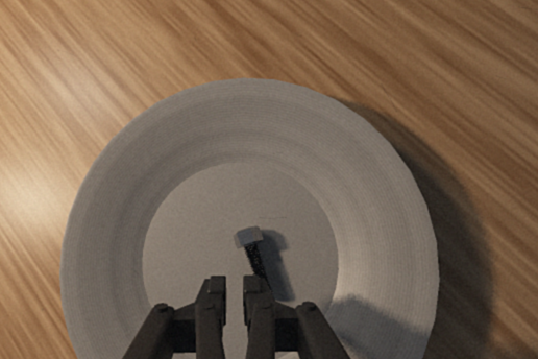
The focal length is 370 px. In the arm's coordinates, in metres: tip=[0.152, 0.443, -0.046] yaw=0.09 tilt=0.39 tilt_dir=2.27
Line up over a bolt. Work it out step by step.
Bolt: pixel (252, 249)
Going straight down, the gripper lands at: (250, 286)
Error right in the image: about 0.003 m
Error up in the image: about 0.019 m
Image right, in the arm's axes = (cos(yaw), sin(yaw)) = (cos(0.09), sin(0.09)) = (0.996, 0.090)
Image up, in the arm's axes = (-sin(yaw), cos(yaw)) = (-0.090, 0.996)
Move = error right * image right + error up * image up = 0.003 * (0.996, 0.090) + 0.019 * (-0.090, 0.996) = (0.001, 0.019) m
New position = tip + move = (0.152, 0.443) + (0.001, 0.019) = (0.153, 0.462) m
Length of the move = sqrt(0.001^2 + 0.019^2) = 0.019 m
Already lined up (within 0.02 m)? 0.019 < 0.02, so yes
